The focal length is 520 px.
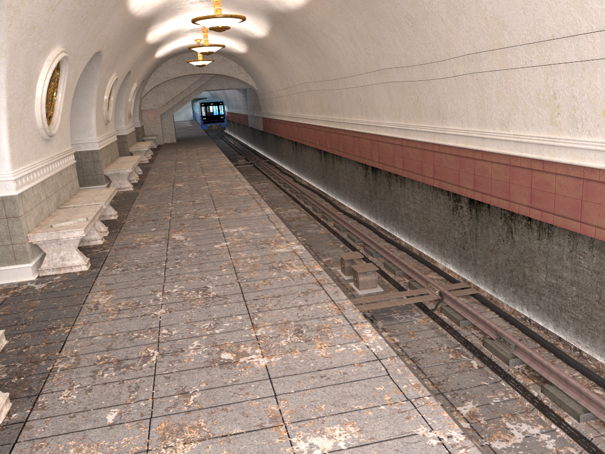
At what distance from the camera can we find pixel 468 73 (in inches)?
263

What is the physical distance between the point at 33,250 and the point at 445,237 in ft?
19.1

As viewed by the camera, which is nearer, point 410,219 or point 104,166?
point 410,219

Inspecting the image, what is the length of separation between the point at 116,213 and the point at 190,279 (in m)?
3.96

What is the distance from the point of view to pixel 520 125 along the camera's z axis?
592 cm

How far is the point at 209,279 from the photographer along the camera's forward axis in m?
5.51

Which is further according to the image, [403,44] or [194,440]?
[403,44]

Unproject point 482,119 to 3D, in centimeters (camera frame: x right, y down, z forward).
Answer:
(229, -136, 665)

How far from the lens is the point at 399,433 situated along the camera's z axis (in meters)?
2.84

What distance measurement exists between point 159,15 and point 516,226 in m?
9.16

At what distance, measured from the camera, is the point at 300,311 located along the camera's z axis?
4.54 m

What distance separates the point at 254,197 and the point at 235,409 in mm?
7003

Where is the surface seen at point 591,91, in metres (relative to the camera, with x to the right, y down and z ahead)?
(2.65, -1.24, 4.79)

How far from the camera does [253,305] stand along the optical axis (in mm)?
4731

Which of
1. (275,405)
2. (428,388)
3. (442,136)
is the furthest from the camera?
(442,136)

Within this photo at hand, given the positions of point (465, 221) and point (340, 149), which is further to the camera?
point (340, 149)

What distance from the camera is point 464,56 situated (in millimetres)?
6623

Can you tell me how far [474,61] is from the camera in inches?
254

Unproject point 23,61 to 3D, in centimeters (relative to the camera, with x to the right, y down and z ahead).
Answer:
(-302, -179, 567)

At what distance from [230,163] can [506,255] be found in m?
10.4

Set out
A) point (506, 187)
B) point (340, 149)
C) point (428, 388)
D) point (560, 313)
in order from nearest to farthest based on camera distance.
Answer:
point (428, 388) < point (560, 313) < point (506, 187) < point (340, 149)

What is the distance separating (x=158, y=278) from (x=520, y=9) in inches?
183

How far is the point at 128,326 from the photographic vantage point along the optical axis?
14.7 feet
